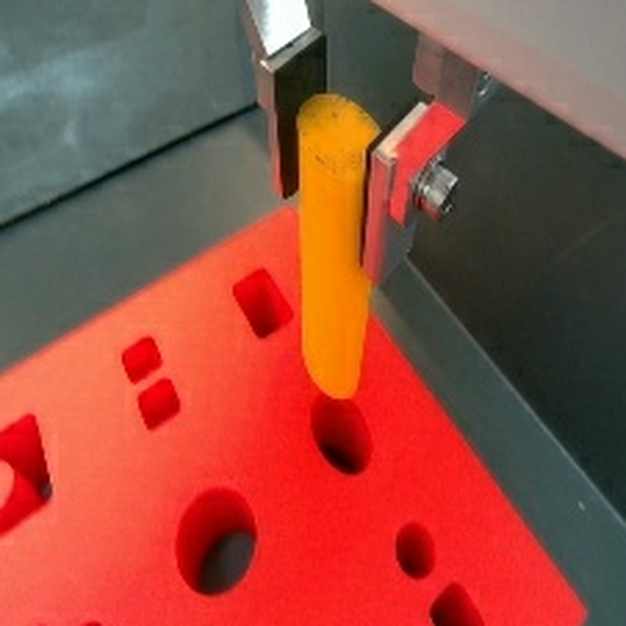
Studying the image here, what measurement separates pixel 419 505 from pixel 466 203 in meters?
0.159

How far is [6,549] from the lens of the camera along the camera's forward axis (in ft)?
0.619

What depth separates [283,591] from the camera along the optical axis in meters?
0.182

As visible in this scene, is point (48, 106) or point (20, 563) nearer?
point (20, 563)

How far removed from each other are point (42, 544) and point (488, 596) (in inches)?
7.58

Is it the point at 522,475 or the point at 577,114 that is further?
the point at 522,475

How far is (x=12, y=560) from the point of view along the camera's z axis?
0.612ft

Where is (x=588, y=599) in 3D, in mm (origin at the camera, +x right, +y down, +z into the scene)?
(145, 113, 226)

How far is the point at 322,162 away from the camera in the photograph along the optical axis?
12.3 cm

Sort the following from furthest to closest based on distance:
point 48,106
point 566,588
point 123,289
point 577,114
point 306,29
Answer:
point 48,106 → point 123,289 → point 566,588 → point 306,29 → point 577,114

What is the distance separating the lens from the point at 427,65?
104 millimetres

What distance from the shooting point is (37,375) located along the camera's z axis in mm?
229

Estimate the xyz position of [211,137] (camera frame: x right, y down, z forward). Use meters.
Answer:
(-0.094, -0.123, 0.399)

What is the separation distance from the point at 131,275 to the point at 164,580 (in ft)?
0.623

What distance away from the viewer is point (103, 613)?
6.98 inches

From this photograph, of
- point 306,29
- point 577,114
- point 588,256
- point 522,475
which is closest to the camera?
point 577,114

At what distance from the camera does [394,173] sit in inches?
4.27

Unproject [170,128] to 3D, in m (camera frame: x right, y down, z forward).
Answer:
(-0.129, -0.125, 0.388)

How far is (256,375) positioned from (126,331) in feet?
0.256

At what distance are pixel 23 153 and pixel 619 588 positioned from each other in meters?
0.464

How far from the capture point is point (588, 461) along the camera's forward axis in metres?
0.253

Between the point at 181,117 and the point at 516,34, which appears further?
the point at 181,117

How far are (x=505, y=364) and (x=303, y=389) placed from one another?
0.475 feet
